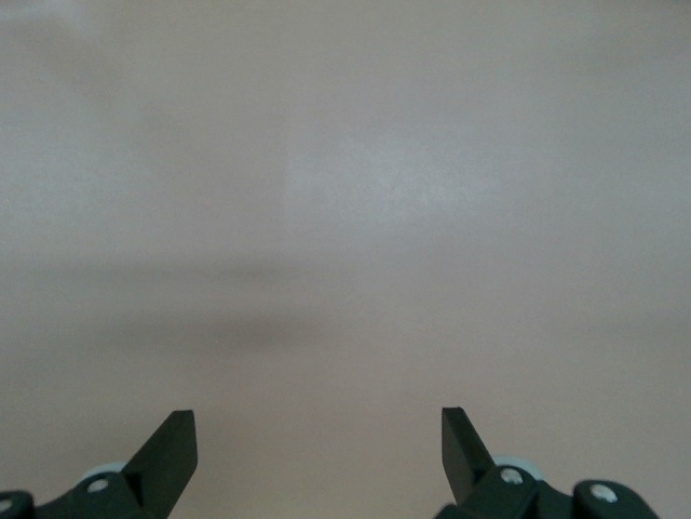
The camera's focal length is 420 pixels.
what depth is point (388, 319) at about 62.5 centimeters
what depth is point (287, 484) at about 64.8 centimeters
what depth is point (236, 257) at about 60.6 centimeters
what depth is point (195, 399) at about 62.7 centimeters
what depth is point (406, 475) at about 65.4 centimeters
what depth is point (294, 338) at about 62.3 centimeters
